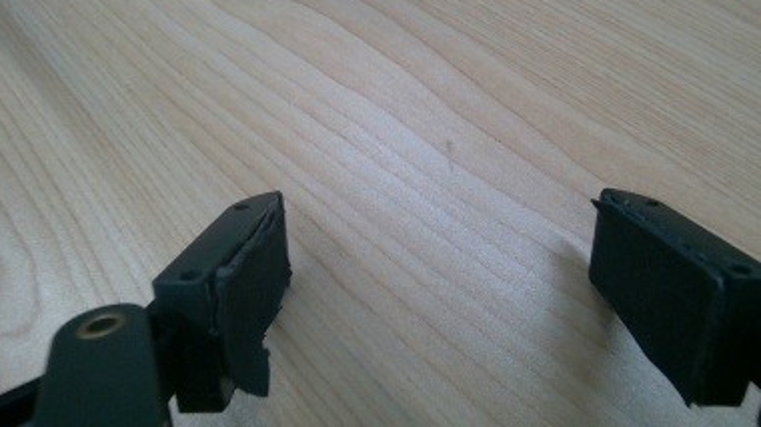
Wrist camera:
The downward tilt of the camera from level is 64 deg.
